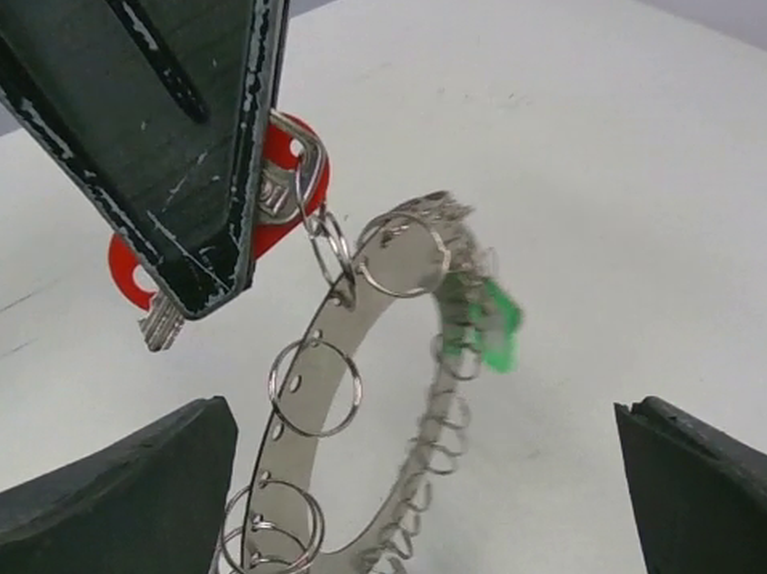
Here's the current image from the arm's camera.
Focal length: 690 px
Please check if the fingers are aligned to the red tag located at x=281, y=156 within 0.03 m. True or false?
False.
What is the projected distance from the fingertips to the red tag located at x=281, y=156 along the approach direction?
0.025 m.
